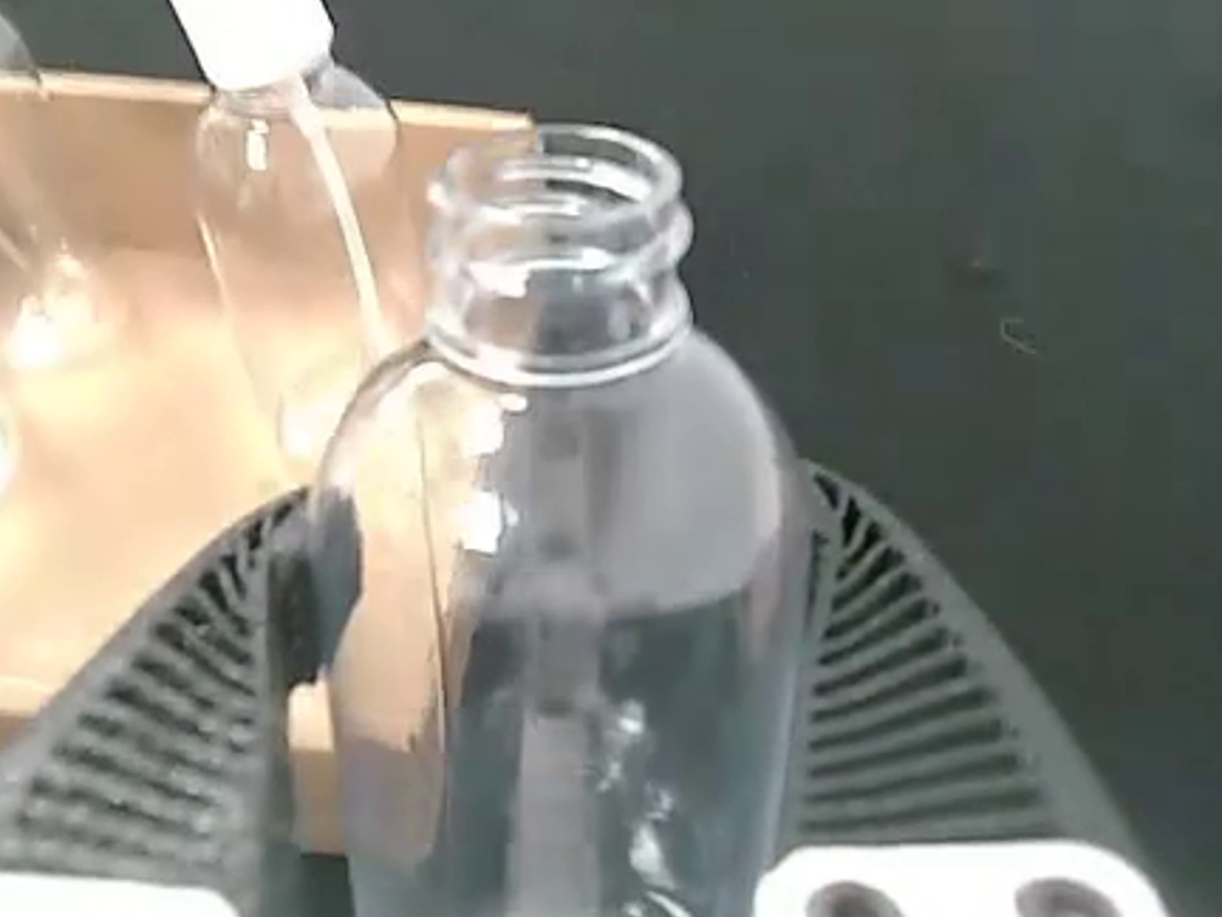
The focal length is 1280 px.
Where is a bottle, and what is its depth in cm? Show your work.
Position in the image: (567, 491)
Edge pixels: (321, 553), (810, 553)
Size in pixels = 810 - 321 = 489 px
Actual size ≈ 4.2 cm
Distance = focal length × actual size / size in pixels = 1280 × 4.2 / 489 = 11.0 cm
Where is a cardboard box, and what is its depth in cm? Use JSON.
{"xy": [145, 448], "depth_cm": 28.9}
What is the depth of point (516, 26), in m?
0.387
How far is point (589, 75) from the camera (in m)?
0.372
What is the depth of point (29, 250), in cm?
30.9
